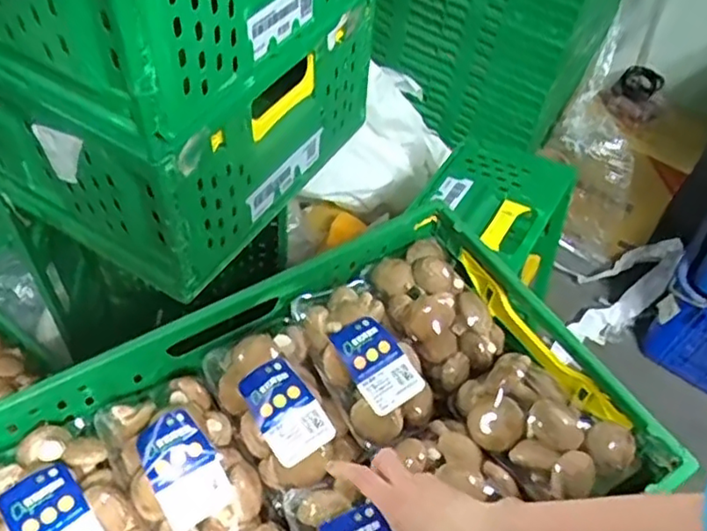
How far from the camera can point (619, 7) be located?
1.209 meters

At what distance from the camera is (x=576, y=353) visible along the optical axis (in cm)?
65.1

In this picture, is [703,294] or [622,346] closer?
[703,294]

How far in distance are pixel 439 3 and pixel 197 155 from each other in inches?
33.19

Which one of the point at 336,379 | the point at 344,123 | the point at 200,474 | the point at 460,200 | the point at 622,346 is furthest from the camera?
the point at 622,346

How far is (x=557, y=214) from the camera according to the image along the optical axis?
109.1cm

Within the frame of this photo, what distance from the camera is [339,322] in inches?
26.21

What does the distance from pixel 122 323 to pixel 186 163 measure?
82.9 centimetres

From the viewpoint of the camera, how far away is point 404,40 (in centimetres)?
134.8

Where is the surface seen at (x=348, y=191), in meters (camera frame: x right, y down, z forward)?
(-0.011, -0.149, 1.288)

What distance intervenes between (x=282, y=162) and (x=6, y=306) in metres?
0.658

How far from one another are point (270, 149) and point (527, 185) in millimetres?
484

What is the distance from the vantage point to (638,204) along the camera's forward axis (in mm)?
1289

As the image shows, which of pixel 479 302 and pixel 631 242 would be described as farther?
pixel 631 242

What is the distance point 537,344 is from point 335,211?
697mm

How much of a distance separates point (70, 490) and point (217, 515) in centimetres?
12.7

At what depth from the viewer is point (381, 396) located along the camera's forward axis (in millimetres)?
634

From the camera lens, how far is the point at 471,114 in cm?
134.8

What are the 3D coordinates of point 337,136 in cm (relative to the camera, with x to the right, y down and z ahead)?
(-2.1, -17.0, 84.8)

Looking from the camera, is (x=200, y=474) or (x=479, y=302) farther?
(x=479, y=302)

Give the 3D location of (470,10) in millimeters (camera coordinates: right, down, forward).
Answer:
(223, -485, 1228)

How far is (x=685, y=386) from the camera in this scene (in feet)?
4.279

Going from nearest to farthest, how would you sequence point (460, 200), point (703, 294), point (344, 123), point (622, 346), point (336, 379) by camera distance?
point (336, 379) → point (344, 123) → point (460, 200) → point (703, 294) → point (622, 346)
